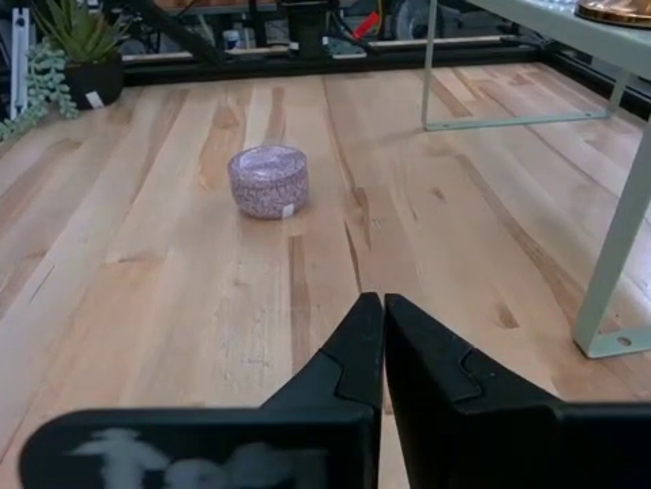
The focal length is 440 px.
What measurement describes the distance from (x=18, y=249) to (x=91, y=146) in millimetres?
188

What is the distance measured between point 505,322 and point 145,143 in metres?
0.409

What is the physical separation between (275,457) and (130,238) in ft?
1.117

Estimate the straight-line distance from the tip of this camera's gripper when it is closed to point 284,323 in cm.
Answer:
16.1

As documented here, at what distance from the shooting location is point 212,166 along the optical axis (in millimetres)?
433

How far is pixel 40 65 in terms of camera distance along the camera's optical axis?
533mm

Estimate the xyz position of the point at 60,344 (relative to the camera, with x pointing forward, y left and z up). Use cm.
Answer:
(26.0, 15.2, -5.7)

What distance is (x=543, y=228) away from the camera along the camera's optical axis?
324mm

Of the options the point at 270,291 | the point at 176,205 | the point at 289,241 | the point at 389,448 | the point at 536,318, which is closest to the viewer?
the point at 389,448

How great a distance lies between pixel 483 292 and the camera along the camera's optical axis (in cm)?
27.3

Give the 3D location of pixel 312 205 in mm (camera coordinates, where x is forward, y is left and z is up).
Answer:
(366, 10, 32)

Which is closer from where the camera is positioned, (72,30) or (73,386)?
(73,386)

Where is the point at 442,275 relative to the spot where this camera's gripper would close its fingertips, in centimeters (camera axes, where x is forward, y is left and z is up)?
(18.0, -6.2, -0.1)

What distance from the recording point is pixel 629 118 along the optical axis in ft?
1.574

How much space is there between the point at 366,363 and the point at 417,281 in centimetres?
22.2

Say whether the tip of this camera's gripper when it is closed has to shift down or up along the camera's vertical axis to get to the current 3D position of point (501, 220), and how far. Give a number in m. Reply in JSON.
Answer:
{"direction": "up", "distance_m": 0.037}

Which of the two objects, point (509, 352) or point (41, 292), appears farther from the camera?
point (41, 292)

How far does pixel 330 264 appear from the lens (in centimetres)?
30.4

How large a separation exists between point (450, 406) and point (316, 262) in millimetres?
247

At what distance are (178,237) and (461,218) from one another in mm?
218

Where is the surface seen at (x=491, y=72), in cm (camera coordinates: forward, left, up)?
(64.1, -24.6, 25.4)

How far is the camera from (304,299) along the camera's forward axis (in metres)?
0.278

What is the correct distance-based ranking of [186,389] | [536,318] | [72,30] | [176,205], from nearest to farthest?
[186,389]
[536,318]
[176,205]
[72,30]

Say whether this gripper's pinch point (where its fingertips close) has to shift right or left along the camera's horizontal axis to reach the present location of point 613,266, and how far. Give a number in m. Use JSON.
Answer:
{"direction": "right", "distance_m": 0.118}

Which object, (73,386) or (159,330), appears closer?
(73,386)

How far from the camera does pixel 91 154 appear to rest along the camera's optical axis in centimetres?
46.9

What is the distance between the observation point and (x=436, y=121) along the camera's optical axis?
49.9cm
